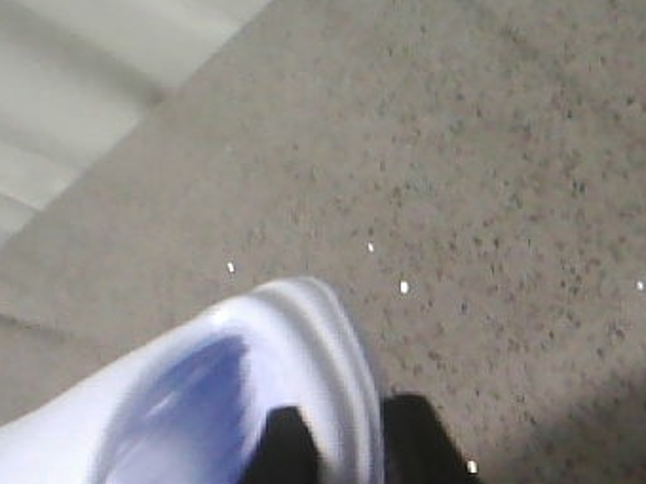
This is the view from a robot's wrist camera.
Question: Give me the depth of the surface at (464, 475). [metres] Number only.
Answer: 0.094

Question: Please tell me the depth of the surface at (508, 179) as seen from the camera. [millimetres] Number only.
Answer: 373

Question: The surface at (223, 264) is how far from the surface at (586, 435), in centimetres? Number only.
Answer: 28.6

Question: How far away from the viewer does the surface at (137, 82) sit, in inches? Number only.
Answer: 29.4

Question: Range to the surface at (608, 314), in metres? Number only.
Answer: 0.306

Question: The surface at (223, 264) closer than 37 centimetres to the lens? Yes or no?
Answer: No

